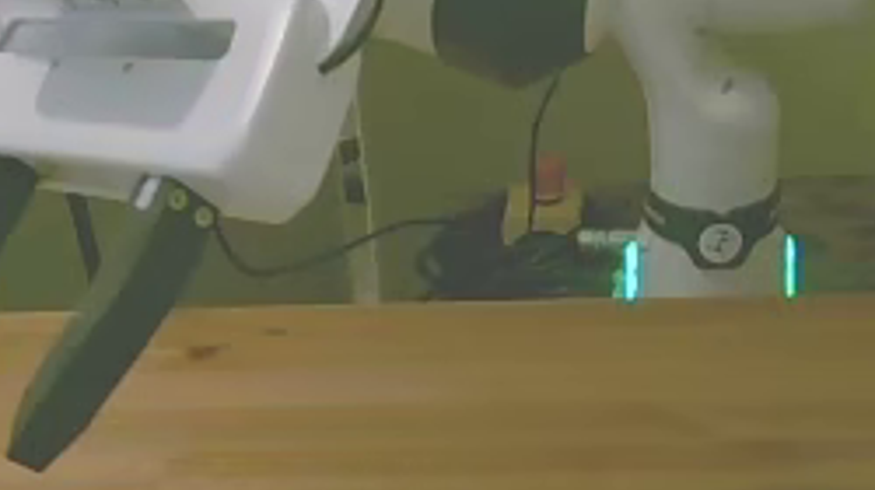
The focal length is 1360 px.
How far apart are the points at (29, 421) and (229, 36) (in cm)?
13.9
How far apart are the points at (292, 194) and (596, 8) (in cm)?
19.1
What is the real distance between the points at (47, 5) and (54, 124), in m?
0.07
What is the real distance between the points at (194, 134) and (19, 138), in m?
0.10
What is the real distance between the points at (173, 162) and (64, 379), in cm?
7.7
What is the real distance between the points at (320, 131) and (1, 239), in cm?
15.1
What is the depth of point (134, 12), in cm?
47.5
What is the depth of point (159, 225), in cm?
43.6
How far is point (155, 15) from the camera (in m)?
0.47
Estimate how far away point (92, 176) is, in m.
0.50
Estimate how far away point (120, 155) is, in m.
0.45
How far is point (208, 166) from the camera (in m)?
0.42
